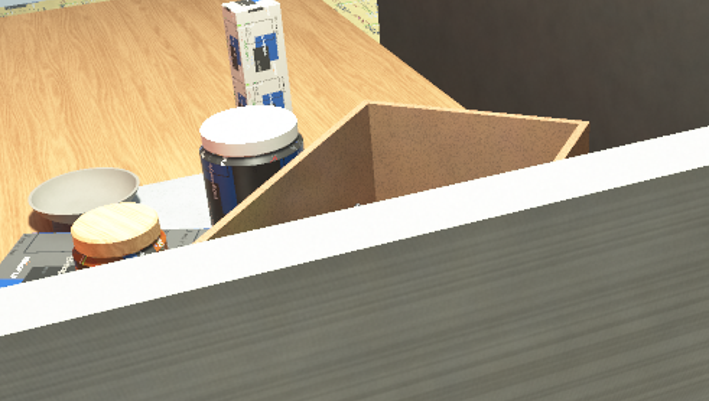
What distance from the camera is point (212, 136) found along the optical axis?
2.782 feet

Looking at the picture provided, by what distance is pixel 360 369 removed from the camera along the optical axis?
0.793ft

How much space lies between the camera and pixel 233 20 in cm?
101.2

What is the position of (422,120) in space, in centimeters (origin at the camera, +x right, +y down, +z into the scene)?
(5.8, -6.8, 89.8)

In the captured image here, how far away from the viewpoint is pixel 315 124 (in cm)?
120.6

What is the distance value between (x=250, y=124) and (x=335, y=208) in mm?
99

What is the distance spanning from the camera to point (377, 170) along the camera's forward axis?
941 millimetres

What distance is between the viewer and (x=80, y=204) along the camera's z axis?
1052 mm

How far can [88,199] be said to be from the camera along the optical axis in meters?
1.060

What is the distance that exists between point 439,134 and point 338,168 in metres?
0.093

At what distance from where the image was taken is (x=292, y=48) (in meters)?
1.468

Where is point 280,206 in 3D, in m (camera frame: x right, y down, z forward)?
(-0.055, 0.005, 0.795)

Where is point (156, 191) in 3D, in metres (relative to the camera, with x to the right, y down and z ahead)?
(-0.200, -0.009, 1.075)

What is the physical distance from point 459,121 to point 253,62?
0.245m

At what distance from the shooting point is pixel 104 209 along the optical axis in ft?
2.612
